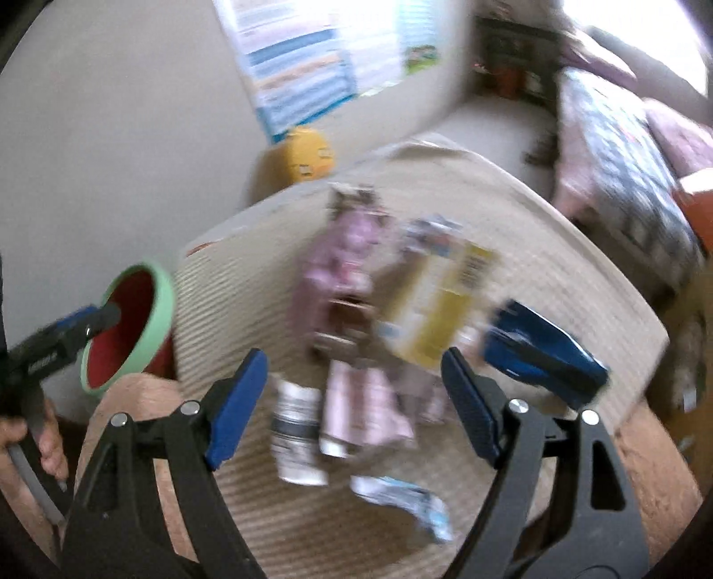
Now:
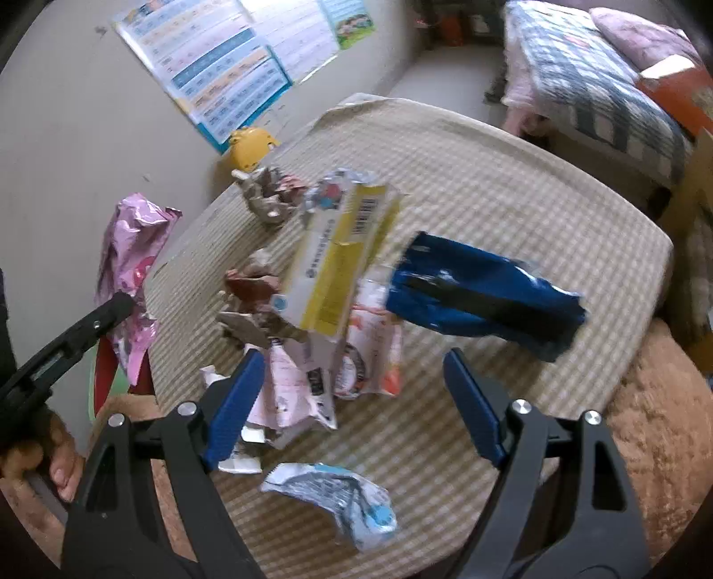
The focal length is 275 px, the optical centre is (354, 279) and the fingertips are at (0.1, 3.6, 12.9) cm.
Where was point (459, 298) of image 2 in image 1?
[533, 355]
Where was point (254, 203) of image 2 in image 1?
[345, 217]
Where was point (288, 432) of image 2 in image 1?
[371, 448]
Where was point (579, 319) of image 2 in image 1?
[603, 382]
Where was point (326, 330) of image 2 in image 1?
[426, 363]
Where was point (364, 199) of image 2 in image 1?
[472, 257]
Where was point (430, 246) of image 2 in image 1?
[518, 311]
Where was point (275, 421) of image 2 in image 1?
[361, 438]
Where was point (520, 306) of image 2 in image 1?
[572, 368]
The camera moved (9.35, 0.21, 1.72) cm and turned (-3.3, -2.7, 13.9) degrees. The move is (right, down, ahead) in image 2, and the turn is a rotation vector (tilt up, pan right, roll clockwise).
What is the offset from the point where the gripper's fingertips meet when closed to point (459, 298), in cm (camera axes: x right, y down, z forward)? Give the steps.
Match in image 1: (533, 355)
Lens distortion: too large to triangulate
Depth ≈ 15.3 cm
Right of the camera ≈ 6.2 cm
Down from the camera ≈ 1.1 cm
Offset = (right, down, depth) − fingertips = (6.2, 1.1, 15.3) − (0.1, 3.6, 12.9) = (6.1, -2.5, 2.4) cm
Would the fingertips close on that exact spot? no
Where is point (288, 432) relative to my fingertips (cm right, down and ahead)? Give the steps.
Match in image 1: (371, 448)
Lens distortion: too large to triangulate
Depth ≈ 16.4 cm
Right of the camera ≈ -4.6 cm
Down from the camera ≈ 10.5 cm
Offset = (right, down, depth) − fingertips = (-4.6, 10.5, 16.4) − (0.1, 3.6, 12.9) = (-4.7, 6.9, 3.5) cm
Would the fingertips close on that exact spot? no
